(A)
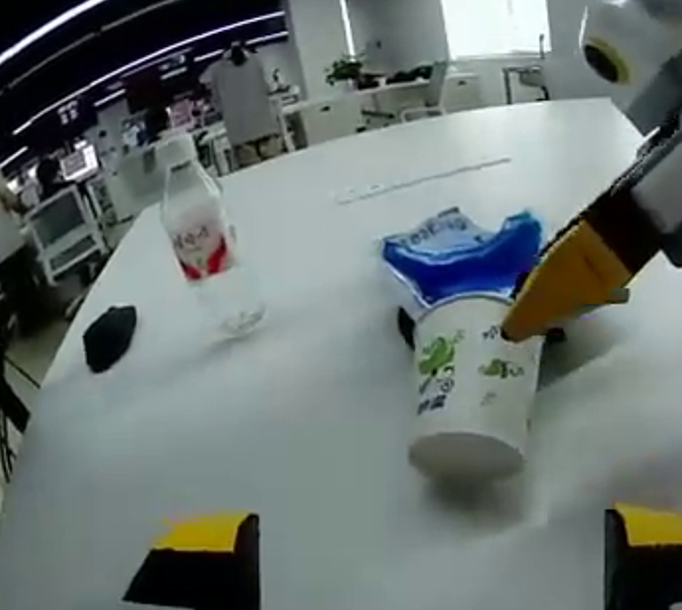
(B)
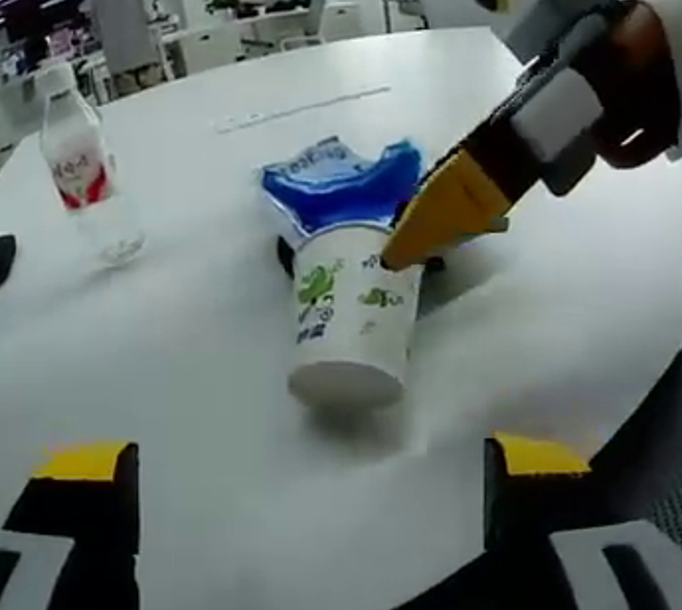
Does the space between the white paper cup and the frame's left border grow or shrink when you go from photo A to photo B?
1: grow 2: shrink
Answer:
2
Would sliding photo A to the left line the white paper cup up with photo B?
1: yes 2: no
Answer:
1
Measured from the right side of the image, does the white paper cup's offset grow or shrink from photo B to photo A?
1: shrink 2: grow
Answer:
1
